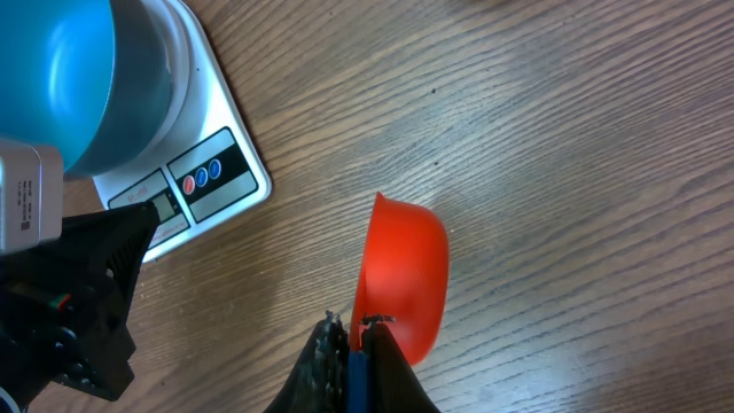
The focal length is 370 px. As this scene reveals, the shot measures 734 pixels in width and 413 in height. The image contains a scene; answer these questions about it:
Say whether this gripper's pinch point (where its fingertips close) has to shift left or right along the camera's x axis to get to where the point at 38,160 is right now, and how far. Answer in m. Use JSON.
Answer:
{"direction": "left", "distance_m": 0.120}

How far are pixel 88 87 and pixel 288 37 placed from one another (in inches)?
6.72

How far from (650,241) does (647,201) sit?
25 millimetres

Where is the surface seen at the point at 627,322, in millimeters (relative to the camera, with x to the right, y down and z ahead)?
(170, 76, 237)

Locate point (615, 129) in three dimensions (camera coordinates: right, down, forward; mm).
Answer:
(160, -48, 235)

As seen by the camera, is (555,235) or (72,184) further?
(72,184)

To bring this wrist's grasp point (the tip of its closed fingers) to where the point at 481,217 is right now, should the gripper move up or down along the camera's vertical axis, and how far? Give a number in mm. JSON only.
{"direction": "up", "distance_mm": 26}

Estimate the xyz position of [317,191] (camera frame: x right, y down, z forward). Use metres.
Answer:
(-0.037, -0.011, 0.293)

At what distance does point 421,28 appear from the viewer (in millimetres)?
266

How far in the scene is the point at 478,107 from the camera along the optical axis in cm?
25.7

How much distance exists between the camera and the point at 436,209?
0.268 meters

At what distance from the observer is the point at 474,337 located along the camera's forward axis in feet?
0.867

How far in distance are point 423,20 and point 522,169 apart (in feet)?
0.415

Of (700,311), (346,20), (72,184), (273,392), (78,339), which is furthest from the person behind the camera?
(72,184)

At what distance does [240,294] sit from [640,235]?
29.7 cm

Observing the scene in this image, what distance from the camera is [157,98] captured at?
25.9 cm

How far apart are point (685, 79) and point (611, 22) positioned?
0.182ft

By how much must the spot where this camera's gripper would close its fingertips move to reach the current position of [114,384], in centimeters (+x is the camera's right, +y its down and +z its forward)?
(-12.0, 5.2, 8.3)

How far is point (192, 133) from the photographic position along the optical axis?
11.70 inches

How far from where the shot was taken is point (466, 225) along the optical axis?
26.3cm

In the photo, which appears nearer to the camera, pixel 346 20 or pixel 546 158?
pixel 546 158

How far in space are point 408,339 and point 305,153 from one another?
7.91 inches

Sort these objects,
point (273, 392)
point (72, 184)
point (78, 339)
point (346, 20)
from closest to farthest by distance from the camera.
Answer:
1. point (78, 339)
2. point (346, 20)
3. point (273, 392)
4. point (72, 184)

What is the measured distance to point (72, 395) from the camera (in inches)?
14.84

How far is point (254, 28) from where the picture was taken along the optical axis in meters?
0.303

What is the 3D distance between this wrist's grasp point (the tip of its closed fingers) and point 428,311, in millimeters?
39

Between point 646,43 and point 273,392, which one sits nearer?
point 646,43
